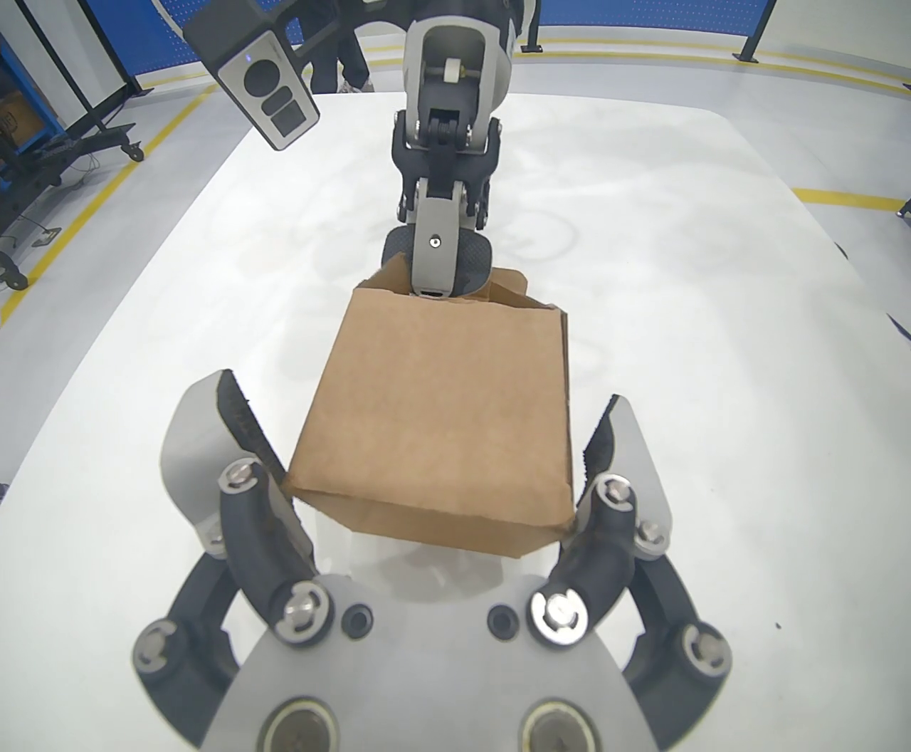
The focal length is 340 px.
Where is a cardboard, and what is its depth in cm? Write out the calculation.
Pixel: (435, 434)
Opposite edges: (320, 383), (568, 422)
Size in pixels = √((568 − 320)² + (422 − 383)²) = 251 px
True size ≈ 7.8 cm
Depth = focal length × true size ÷ size in pixels = 340 × 7.8 ÷ 251 = 10.6 cm
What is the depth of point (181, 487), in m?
0.080
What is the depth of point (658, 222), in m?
0.281
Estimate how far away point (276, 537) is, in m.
0.074
